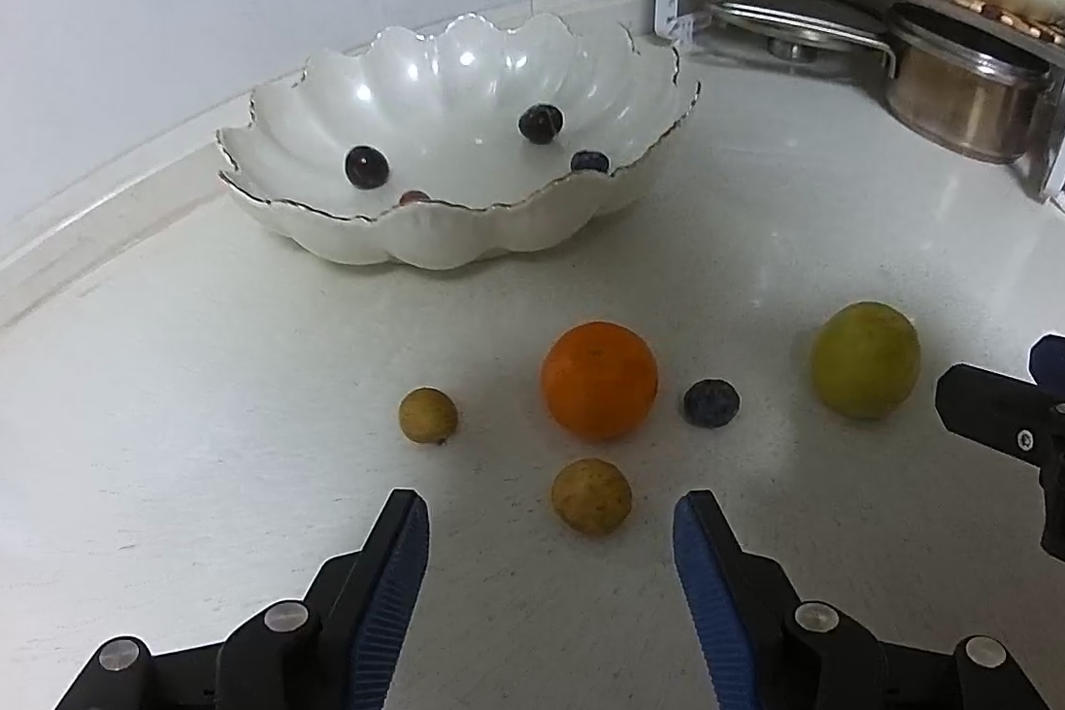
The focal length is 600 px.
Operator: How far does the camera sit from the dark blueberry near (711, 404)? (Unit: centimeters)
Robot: Depth: 23.1 cm.
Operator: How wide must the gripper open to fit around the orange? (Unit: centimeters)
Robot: Roughly 4.4 cm.
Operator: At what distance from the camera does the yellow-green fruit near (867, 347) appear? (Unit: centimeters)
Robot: The camera is 21.2 cm from the yellow-green fruit near (867, 347).
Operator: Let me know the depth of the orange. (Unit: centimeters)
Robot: About 21.7 cm from the camera.
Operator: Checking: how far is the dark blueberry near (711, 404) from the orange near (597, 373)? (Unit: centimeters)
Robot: 5.0 cm or so.
